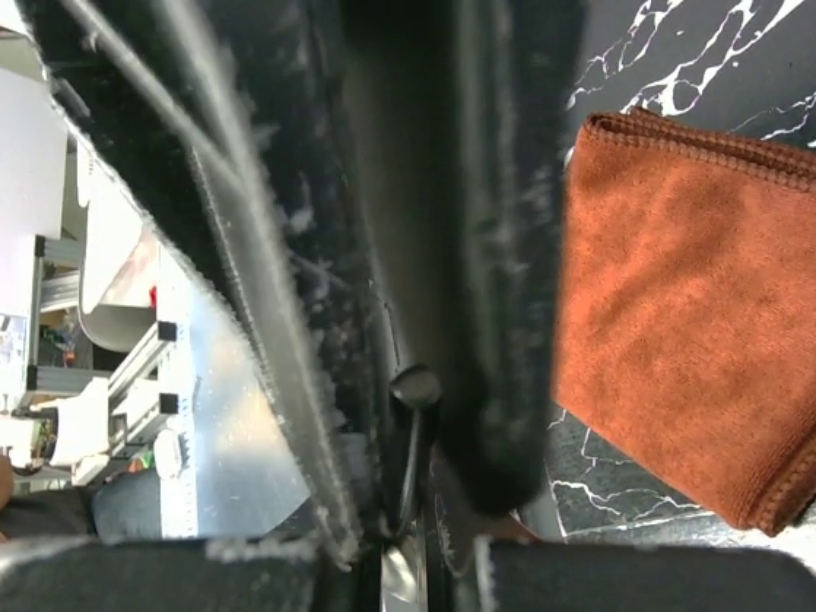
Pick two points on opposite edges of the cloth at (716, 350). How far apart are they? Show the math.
Physical span ≈ 16.3 cm
Edges: (706, 506), (730, 136)
Span in pixels = √((730 - 706)² + (506 - 136)²) = 371 px
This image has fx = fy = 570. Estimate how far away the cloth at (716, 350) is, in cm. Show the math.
Depth = focal length · physical span / span in pixels = 570 · 16.3 / 371 = 25.0 cm
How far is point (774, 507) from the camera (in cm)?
21.8
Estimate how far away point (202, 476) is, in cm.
69.0
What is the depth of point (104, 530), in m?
0.987
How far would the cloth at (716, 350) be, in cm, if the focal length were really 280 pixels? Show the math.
Depth = focal length · physical span / span in pixels = 280 · 16.3 / 371 = 12.3 cm
